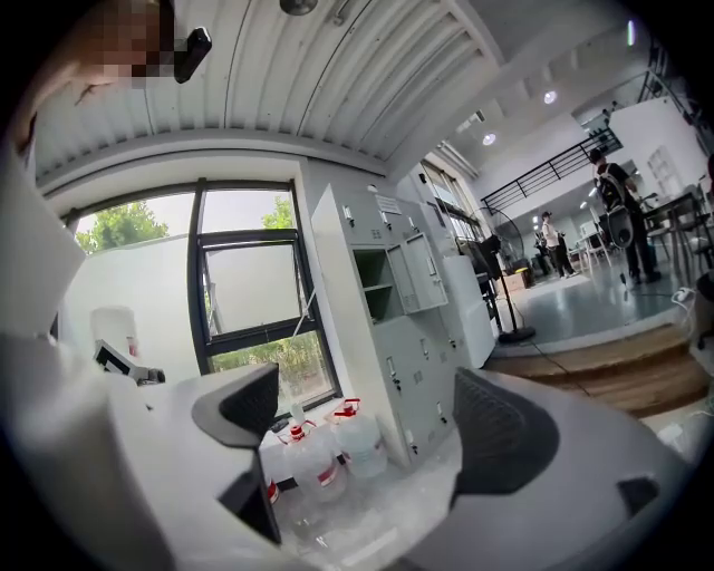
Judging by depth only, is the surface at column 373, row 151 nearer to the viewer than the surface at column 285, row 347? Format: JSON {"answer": false}
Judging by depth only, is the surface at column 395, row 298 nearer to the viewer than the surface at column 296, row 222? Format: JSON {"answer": true}
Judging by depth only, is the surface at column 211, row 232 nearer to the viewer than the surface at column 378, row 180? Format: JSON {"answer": true}
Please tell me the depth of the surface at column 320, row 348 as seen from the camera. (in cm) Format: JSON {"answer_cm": 139}
